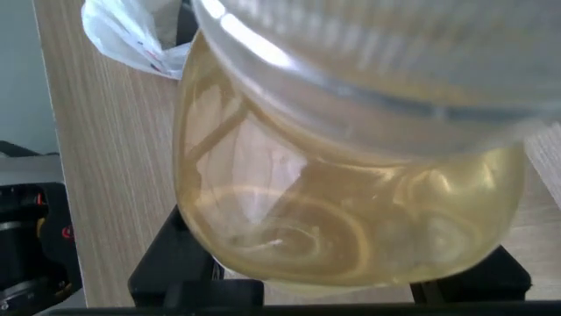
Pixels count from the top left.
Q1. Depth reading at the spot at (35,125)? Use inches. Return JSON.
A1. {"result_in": 34.4}

